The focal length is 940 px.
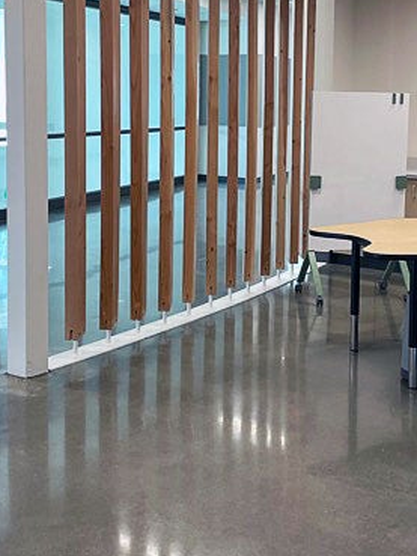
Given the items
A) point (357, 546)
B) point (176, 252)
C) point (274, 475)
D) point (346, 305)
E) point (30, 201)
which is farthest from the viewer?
point (176, 252)

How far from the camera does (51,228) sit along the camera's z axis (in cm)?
1133

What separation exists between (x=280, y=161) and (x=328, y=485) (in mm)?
4164

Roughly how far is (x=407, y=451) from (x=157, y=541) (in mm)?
1471

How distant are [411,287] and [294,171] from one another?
9.38 ft

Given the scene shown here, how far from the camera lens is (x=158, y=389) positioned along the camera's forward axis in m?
5.55

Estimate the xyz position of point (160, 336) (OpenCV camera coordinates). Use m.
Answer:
(-0.33, 0.41, 6.69)

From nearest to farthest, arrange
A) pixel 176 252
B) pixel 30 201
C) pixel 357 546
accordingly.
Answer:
pixel 357 546
pixel 30 201
pixel 176 252

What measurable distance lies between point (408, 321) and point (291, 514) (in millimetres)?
1886

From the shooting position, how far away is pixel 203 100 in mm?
19735

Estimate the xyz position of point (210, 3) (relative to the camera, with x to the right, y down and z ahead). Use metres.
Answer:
(0.01, -2.07, 6.95)

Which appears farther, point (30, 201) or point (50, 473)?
point (30, 201)

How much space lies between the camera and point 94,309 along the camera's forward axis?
791 centimetres

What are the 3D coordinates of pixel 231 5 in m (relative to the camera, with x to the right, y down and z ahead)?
(0.17, -2.08, 7.02)

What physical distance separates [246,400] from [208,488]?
1222 mm

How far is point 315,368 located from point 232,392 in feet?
2.30

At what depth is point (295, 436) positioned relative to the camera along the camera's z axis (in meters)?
4.82

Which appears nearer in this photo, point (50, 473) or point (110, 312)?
point (50, 473)

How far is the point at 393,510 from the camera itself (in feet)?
13.0

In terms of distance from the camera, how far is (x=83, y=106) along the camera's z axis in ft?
18.6

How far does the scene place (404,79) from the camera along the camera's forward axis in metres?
9.26

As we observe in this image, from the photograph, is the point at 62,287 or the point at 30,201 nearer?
the point at 30,201

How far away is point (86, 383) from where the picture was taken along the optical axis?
5636mm
